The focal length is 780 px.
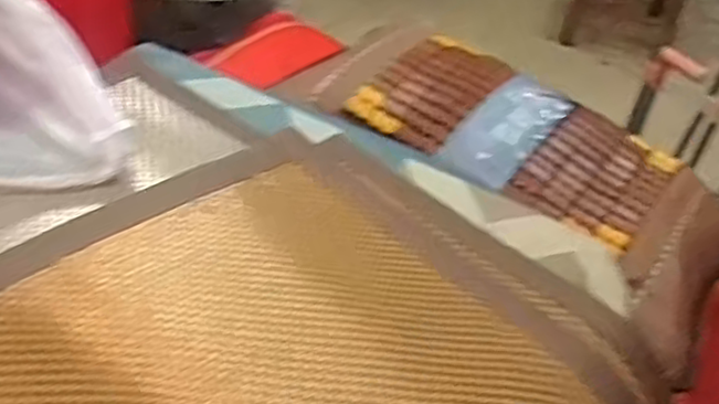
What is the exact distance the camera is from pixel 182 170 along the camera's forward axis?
0.628 meters

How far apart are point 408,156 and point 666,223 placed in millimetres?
255

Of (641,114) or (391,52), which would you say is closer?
(391,52)

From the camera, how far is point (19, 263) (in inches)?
21.16

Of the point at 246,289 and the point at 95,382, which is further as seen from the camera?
the point at 246,289

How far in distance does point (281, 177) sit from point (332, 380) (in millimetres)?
197

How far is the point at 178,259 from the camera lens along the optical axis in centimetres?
55.6

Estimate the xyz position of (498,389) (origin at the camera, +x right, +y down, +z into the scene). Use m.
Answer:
(0.089, 0.120, 0.493)

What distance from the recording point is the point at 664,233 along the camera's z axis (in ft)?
2.376

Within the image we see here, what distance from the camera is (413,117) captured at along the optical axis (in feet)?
2.525

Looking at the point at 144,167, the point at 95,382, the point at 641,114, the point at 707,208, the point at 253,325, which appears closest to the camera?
the point at 95,382

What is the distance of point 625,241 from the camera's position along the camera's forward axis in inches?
27.28

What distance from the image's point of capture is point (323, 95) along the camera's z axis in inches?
30.49

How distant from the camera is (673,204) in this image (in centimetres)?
74.3

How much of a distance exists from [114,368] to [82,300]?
60 millimetres

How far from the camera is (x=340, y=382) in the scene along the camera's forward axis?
0.492 metres

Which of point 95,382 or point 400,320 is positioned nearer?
point 95,382

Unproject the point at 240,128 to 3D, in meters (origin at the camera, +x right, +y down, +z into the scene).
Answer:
(-0.103, -0.063, 0.684)

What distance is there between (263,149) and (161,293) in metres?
0.173

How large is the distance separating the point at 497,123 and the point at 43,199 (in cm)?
41.6

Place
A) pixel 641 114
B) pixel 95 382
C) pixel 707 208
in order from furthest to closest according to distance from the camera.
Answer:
pixel 641 114
pixel 707 208
pixel 95 382

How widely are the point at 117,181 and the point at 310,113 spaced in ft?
0.670

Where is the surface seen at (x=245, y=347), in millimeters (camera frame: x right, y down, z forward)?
(-74, 95, 505)
